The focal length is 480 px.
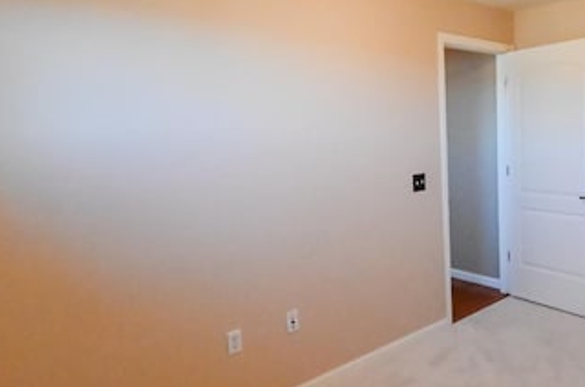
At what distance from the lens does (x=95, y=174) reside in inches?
83.2

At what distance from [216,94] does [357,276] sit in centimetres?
128

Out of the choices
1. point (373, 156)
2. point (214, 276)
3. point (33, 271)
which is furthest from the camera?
point (373, 156)

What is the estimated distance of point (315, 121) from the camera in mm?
2623

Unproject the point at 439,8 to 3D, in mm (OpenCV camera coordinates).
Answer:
(994, -1249, 3076)

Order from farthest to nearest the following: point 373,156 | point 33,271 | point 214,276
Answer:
point 373,156
point 214,276
point 33,271

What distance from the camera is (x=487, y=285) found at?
4055mm

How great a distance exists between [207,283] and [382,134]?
129 cm

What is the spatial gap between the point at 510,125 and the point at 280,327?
229cm

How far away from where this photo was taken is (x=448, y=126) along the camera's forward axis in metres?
4.16

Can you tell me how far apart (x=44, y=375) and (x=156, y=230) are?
64 cm

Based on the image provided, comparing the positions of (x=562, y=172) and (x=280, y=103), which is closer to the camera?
(x=280, y=103)

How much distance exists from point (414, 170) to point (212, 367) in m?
1.60

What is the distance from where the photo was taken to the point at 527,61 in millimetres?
3287

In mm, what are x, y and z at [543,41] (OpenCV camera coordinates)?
(1903, -1164, 3313)

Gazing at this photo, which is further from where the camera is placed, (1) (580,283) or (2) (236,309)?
(1) (580,283)

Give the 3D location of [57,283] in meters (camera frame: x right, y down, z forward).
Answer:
(-0.84, 0.33, 2.08)

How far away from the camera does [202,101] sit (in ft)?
7.61

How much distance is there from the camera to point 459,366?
8.86 feet

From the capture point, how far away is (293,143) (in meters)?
2.56

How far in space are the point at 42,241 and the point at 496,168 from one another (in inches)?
124

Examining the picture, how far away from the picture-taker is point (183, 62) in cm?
226
